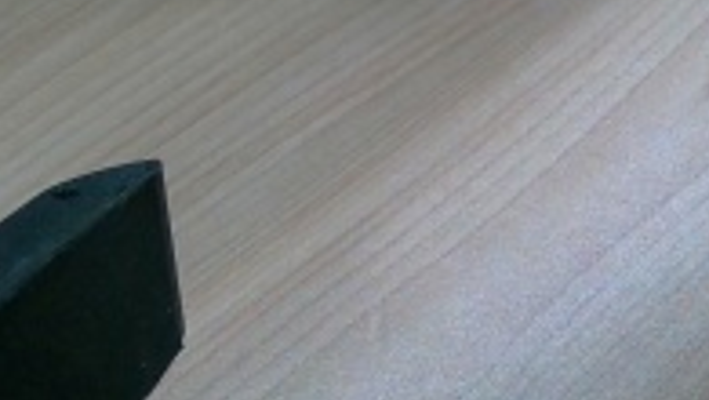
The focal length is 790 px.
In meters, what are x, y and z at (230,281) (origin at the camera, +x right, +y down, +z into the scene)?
(-0.019, 0.013, 0.134)

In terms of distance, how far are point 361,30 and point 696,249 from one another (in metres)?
0.082

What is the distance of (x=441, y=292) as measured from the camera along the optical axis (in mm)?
120

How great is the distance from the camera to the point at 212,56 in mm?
170

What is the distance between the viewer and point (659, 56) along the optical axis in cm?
13.5

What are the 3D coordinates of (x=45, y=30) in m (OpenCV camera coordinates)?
(-0.071, -0.040, 0.194)

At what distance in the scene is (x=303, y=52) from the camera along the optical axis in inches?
6.42

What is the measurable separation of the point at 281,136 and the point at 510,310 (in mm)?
58

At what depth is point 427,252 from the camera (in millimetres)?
125

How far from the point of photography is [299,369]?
0.120 meters

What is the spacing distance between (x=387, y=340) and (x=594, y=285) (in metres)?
0.031

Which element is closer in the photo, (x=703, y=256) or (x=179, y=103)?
(x=703, y=256)

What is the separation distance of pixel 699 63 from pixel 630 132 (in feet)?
0.065

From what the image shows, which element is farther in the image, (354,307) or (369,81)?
(369,81)

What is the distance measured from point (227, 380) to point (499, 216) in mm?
48

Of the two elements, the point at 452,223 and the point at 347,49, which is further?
the point at 347,49

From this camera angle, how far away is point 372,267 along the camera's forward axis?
0.127m

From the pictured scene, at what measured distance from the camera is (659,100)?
129 millimetres

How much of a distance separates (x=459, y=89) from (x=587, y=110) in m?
0.024

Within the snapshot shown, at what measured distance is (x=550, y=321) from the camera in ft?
0.367

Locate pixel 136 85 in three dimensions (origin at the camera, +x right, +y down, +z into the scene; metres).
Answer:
(-0.045, -0.024, 0.172)
